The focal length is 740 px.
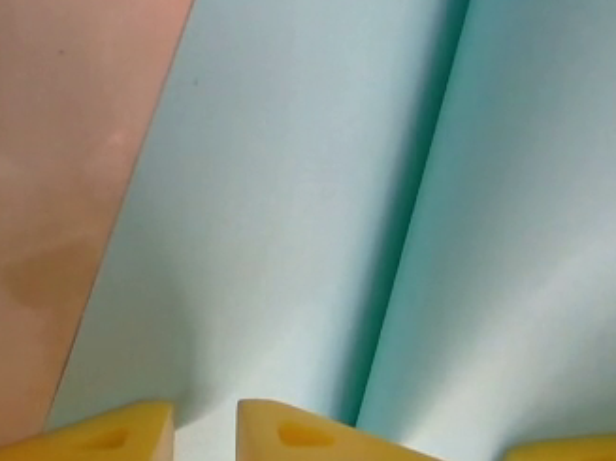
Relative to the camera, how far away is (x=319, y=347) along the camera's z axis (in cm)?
11.8

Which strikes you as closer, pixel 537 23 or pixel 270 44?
pixel 270 44

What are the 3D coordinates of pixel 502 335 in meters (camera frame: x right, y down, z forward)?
(0.027, 0.015, 0.112)

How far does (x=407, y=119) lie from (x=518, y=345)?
0.036 m

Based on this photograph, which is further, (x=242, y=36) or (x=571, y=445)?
(x=571, y=445)

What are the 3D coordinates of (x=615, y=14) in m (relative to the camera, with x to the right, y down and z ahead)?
(0.039, -0.028, 0.100)

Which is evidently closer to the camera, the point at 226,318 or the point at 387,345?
the point at 226,318

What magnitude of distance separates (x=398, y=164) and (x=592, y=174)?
26 millimetres

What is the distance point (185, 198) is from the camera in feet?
0.264

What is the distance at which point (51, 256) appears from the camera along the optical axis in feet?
0.228

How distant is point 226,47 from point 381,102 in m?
0.034

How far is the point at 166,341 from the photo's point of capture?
0.291 feet

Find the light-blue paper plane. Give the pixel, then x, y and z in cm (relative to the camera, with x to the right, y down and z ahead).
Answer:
(355, 117), at (0.6, -1.5, 10.0)

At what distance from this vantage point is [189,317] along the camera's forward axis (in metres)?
0.090

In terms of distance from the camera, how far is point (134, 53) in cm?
6.5

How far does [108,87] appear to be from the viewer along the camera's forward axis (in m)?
0.065

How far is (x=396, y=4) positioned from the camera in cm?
9.7

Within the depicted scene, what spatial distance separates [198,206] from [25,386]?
2.7 cm
